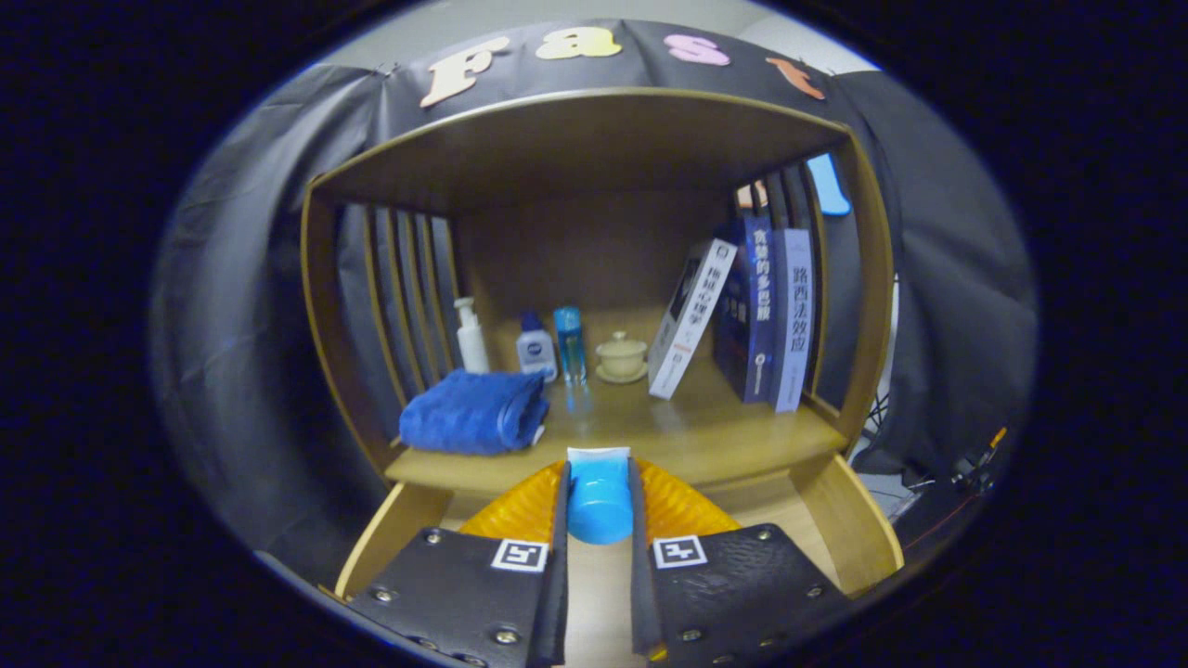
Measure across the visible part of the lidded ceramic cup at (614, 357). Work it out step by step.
Real size ≈ 7.2 cm
Edge pixels: (598, 357), (645, 357)
Size in the image = 645 - 598 = 47 px
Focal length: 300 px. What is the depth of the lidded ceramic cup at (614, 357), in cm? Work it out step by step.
Depth = focal length · real size / size in the image = 300 · 7.2 / 47 = 46.0 cm
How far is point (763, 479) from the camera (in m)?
0.338
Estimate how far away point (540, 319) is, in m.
0.542
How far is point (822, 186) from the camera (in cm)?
48.9
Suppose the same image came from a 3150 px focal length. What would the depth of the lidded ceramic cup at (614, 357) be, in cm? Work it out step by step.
Depth = focal length · real size / size in the image = 3150 · 7.2 / 47 = 482.6 cm
